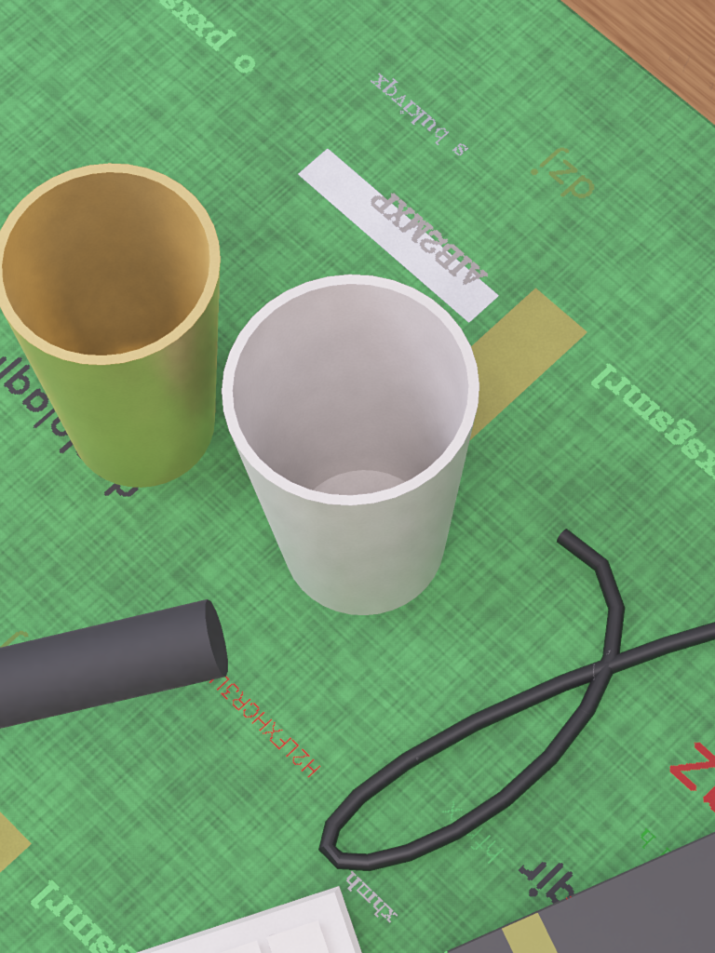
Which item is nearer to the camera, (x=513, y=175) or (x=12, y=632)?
(x=12, y=632)

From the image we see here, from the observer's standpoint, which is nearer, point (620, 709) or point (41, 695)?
point (41, 695)

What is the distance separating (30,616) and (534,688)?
16.2 cm

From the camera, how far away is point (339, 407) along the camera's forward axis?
0.957 metres

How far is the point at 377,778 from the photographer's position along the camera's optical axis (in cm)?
94.6

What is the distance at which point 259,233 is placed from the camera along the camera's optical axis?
1034 mm

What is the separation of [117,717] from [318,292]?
15.6 centimetres

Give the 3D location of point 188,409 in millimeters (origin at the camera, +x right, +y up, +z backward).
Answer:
(-52, 21, -953)

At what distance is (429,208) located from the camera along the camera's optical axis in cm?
103.6

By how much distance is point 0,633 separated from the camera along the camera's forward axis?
97.7 cm

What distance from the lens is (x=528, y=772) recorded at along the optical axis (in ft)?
3.101

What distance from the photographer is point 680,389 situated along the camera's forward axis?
100.4 centimetres

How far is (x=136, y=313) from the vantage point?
98.7 centimetres

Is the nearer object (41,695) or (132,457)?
(41,695)

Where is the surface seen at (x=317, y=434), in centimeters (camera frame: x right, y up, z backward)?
(-1.2, 1.3, -96.6)

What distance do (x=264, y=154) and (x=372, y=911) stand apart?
0.268 metres

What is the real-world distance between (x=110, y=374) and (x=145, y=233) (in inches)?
2.51
